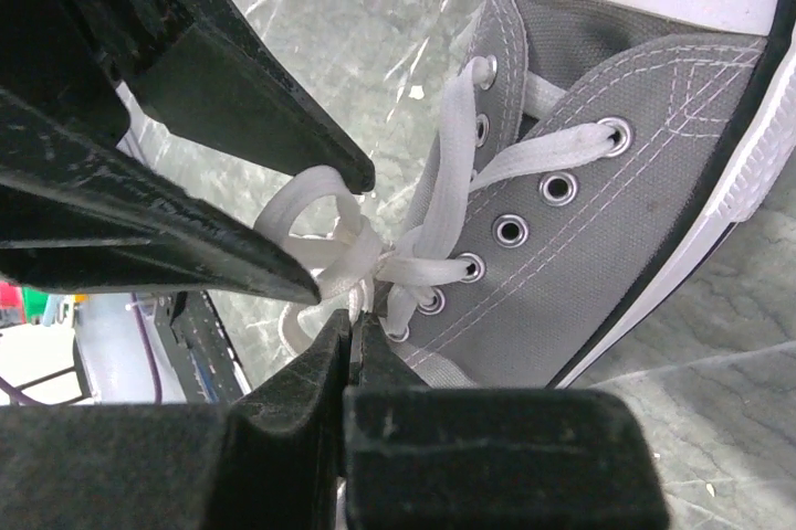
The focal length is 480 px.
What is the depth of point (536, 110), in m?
0.13
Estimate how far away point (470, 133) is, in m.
0.12
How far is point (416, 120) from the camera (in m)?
0.21
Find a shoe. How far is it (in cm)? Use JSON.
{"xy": [629, 105], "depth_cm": 10.8}
